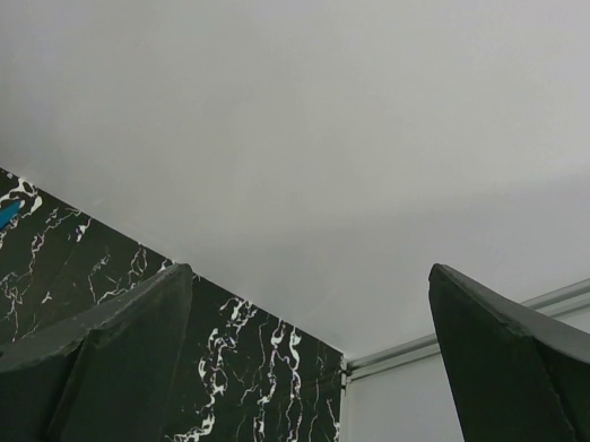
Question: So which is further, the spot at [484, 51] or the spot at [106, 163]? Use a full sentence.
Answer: Given the spot at [484, 51] and the spot at [106, 163], the farther one from the lens is the spot at [106, 163].

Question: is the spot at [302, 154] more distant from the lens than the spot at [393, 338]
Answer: no

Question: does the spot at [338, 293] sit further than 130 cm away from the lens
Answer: no

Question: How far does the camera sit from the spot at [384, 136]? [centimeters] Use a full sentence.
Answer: Seen from the camera, the spot at [384, 136] lies at a depth of 46.4 cm.

